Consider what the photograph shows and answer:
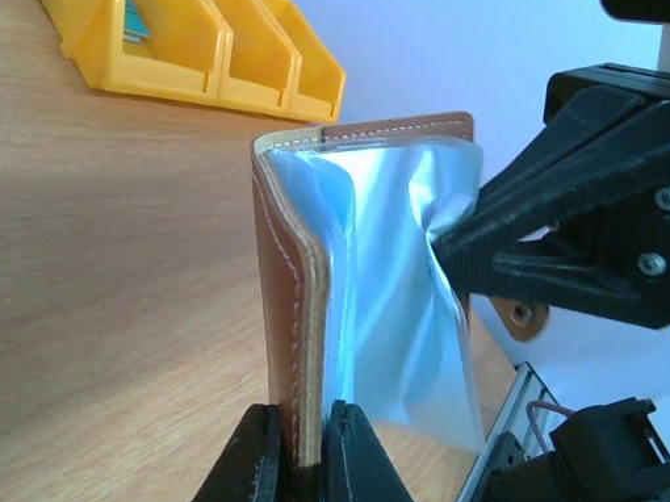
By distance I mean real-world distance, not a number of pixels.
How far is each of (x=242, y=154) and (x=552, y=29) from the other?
1.475ft

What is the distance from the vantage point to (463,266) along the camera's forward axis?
14.7 cm

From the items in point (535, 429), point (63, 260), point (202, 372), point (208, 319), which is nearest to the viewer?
point (63, 260)

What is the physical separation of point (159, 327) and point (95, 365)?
0.170 feet

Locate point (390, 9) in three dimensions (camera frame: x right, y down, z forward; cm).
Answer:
(8.2, -35.9, 77.1)

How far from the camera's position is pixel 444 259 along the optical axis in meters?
0.145

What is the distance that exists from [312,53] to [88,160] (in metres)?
0.406

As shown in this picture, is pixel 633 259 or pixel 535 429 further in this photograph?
pixel 535 429

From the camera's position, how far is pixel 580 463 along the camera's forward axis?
1.357ft

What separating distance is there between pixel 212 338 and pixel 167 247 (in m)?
0.074

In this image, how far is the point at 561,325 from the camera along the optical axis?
0.736 metres

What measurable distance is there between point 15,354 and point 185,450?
0.337ft

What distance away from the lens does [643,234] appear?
15.6 centimetres

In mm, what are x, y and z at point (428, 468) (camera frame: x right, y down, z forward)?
(79, 184, 439)

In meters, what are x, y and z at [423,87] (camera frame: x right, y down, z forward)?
(0.128, -0.239, 0.761)

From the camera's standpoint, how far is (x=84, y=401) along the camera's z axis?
0.252 m

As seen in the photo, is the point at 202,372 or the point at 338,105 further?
the point at 338,105

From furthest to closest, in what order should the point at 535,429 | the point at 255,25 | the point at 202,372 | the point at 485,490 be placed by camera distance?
the point at 535,429
the point at 255,25
the point at 485,490
the point at 202,372

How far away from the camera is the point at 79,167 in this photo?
34.0 centimetres

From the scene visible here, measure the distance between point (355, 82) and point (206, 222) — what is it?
48.5cm

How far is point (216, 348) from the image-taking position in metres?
0.339

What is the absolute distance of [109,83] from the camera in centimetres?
37.8

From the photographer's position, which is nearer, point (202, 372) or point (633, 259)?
point (633, 259)
